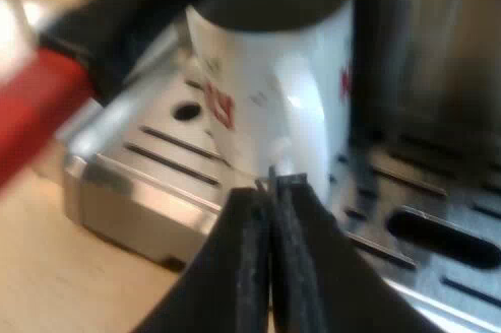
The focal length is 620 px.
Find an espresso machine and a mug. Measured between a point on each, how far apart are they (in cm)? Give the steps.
Espresso machine: at (452, 184), depth ≈ 32.9 cm
Mug: at (272, 34), depth ≈ 25.9 cm
Difference in the image plane ≈ 12.0 cm
Depth difference = 32.9 - 25.9 = 7.0 cm
Straight-line distance = sqrt(difference in the image plane^2 + depth difference^2) = sqrt(12.0^2 + 7.0^2) = 13.9 cm
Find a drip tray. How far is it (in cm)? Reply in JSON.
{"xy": [471, 237], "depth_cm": 30.4}
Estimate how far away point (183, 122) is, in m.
0.38
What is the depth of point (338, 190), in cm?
33.0
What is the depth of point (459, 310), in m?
0.28
